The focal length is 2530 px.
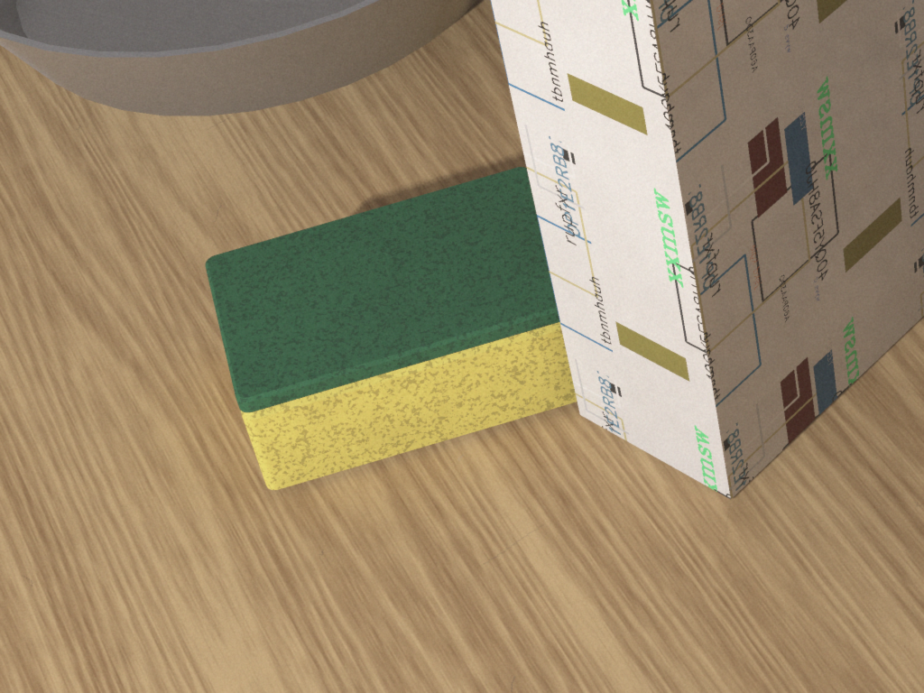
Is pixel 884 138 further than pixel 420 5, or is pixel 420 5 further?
pixel 420 5

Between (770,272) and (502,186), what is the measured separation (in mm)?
114

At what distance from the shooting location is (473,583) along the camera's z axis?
70.0 centimetres

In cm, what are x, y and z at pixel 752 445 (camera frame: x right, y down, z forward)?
(8.0, 2.7, 70.0)

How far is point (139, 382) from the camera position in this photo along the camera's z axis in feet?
2.570

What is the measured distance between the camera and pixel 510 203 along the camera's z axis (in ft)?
2.462

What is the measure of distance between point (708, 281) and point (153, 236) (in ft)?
0.806

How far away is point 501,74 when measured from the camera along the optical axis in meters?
0.860

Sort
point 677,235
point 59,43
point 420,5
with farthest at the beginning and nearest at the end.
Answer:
point 59,43 > point 420,5 > point 677,235

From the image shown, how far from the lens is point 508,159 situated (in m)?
0.827

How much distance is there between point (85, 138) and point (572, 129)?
282mm

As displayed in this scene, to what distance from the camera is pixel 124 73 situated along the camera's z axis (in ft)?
2.767

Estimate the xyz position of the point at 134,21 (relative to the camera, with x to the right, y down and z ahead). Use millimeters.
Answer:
(-118, -117, 915)

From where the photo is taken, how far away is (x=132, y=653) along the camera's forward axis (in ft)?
2.311

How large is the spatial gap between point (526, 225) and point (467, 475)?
76 millimetres

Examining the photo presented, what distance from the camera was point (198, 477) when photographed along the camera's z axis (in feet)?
2.457

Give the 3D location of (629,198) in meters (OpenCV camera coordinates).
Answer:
(0.043, -0.038, 0.645)

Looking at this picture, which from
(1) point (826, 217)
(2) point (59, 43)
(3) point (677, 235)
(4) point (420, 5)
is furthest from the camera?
(2) point (59, 43)

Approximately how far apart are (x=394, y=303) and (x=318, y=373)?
0.033m

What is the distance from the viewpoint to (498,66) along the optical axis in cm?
86.4

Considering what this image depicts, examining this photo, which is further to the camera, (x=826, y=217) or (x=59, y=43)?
(x=59, y=43)

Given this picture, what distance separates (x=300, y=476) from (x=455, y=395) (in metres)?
0.051
